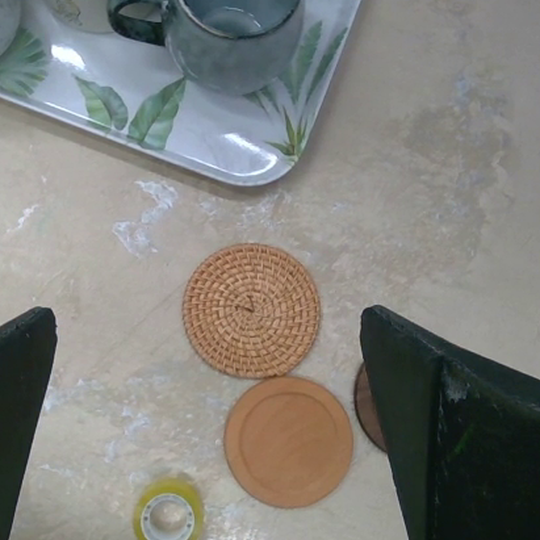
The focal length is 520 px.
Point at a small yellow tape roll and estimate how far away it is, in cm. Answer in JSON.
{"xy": [171, 495], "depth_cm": 35.1}
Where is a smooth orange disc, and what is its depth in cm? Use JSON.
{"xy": [288, 443], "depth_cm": 36.3}
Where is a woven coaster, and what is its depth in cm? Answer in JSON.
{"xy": [250, 309], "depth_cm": 37.6}
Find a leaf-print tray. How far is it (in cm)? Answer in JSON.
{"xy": [111, 86], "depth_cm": 39.2}
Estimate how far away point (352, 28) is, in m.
0.408
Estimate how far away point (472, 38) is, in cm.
40.9
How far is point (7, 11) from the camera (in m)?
0.352
